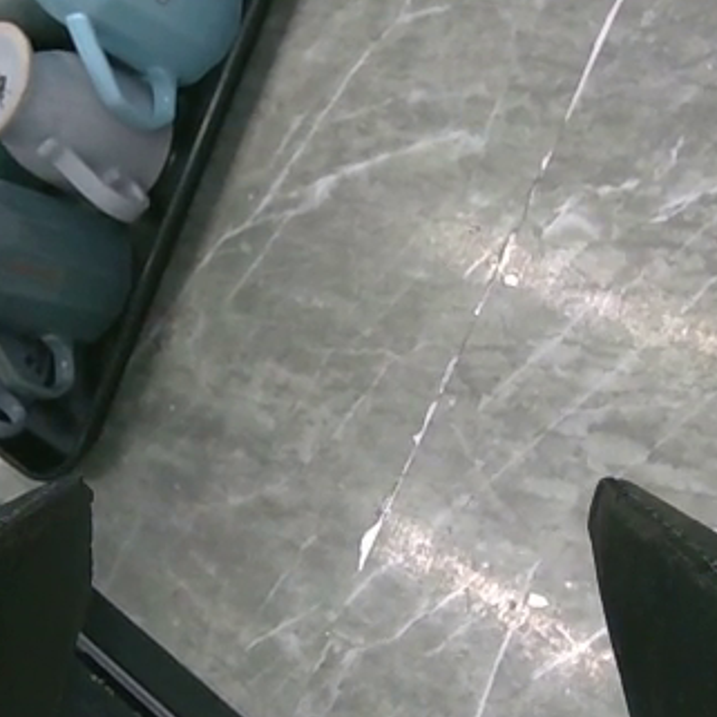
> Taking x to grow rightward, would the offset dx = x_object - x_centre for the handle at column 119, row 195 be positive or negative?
negative
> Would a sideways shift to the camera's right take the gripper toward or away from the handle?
away from
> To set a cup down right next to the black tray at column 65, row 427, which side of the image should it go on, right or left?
left
